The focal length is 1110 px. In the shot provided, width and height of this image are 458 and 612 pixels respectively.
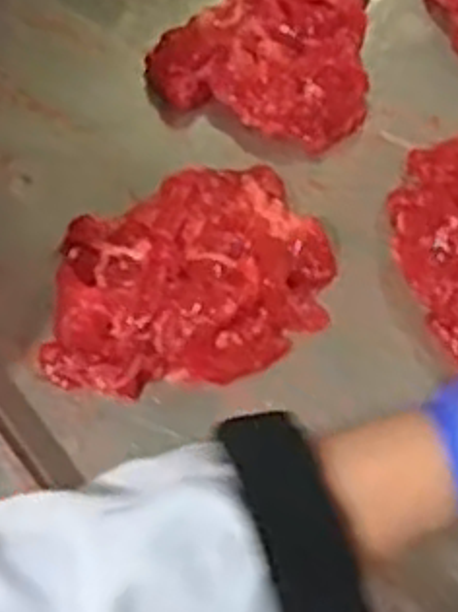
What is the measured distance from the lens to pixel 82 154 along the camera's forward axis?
2.352 feet

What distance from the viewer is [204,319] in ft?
2.037

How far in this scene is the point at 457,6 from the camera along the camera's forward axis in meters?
0.732

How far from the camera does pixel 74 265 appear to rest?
656 millimetres

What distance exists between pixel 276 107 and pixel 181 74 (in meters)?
0.066

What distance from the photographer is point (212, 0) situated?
0.764 meters

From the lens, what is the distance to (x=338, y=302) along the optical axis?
653 millimetres

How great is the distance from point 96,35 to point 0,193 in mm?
131

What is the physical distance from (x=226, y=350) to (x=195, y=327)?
25 millimetres

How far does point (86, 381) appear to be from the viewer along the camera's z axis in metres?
0.637

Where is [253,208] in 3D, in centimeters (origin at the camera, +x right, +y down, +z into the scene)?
(1.4, -5.7, 65.5)

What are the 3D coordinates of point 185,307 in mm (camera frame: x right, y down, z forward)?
(-24, 1, 630)

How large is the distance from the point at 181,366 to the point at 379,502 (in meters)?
0.278

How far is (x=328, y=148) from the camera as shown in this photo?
0.706 meters

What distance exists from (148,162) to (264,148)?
75mm

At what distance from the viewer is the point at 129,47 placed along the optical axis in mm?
742

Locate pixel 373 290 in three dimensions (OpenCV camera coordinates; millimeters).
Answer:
(85, -9, 656)

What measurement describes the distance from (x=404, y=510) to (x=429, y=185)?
0.343 m
